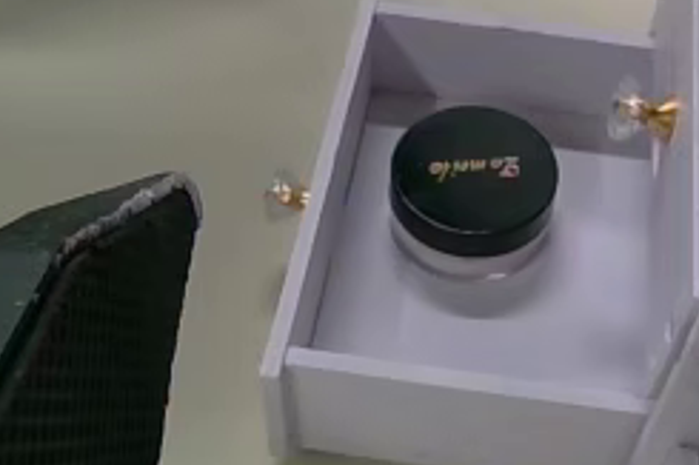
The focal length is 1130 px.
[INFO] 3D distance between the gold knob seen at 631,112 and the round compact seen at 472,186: 6.3 cm
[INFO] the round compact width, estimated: 4.9 cm
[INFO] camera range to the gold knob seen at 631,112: 29.8 cm
